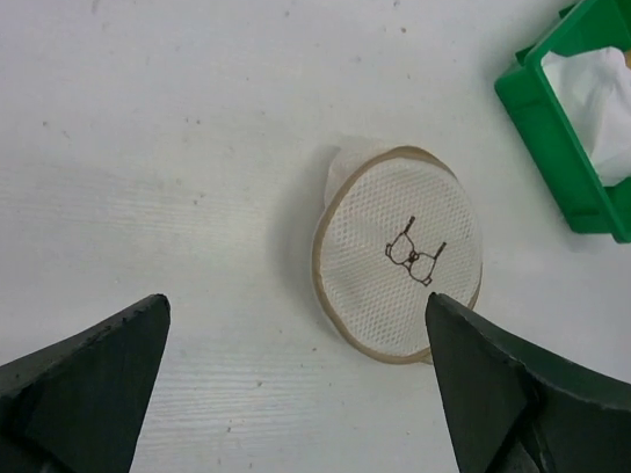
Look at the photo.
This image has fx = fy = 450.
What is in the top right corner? It is a green bin with something white inside.
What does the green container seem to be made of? It seems to be made of plastic.
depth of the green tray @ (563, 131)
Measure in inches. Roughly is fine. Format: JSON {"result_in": 18}
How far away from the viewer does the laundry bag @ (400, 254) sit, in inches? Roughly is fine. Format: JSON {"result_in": 14}
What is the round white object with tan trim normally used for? It looks like a bag for protecting delicate clothes in the wash.
